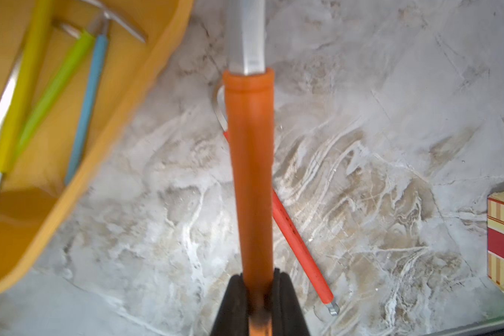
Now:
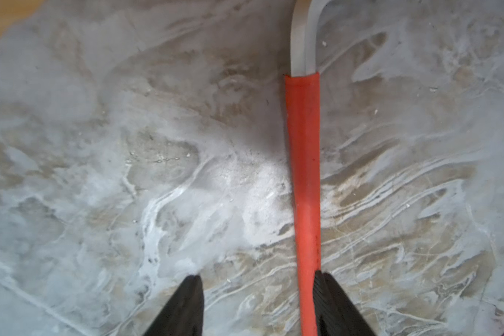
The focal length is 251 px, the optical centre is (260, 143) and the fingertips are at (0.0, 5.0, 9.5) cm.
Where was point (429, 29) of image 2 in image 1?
[285, 78]
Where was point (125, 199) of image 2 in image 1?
[170, 231]
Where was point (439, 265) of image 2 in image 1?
[386, 201]
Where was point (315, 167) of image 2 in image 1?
[268, 165]
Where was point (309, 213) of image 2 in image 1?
[273, 200]
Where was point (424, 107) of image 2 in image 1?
[306, 113]
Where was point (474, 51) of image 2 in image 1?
[315, 76]
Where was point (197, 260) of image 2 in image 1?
[222, 256]
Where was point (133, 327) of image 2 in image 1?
[201, 323]
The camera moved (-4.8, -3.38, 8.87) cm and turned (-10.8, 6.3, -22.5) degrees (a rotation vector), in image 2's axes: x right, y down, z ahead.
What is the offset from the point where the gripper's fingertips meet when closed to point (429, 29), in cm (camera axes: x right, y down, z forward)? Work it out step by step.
Same point in image 1: (285, 78)
Lens distortion: small
Without the rotation = (285, 78) rotated by (10.8, -6.3, 22.5) degrees = (292, 37)
Disparity in x = 292 - 429 = -137 px
Pixels from centre = 292 - 260 = 32 px
Depth = (focal length × move right - pixels from centre × move ahead) / disparity = (251 × (-4.8) - 32 × 8.87) / (-137) = (-1204.8 - 283.84) / (-137) = -1488.64 / (-137) = 10.9 cm
Right of the camera ≈ 7.4 cm
Down from the camera ≈ -4.6 cm
Offset = (right, down, depth) - fingertips = (7.4, -4.6, 10.9) - (0.0, 5.0, 9.5) = (7.4, -9.6, 1.4) cm
Between the fingers? no
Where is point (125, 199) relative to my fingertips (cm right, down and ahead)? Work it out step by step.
Same point in image 1: (170, 231)
Lens distortion: small, but non-square pixels can throw off triangulation
Depth by eye ≈ 12.2 cm
Right of the camera ≈ -6.6 cm
Down from the camera ≈ 2.5 cm
Offset = (right, down, depth) - fingertips = (-6.6, 2.5, 12.2) - (0.0, 5.0, 9.5) = (-6.6, -2.5, 2.7) cm
Between the fingers? no
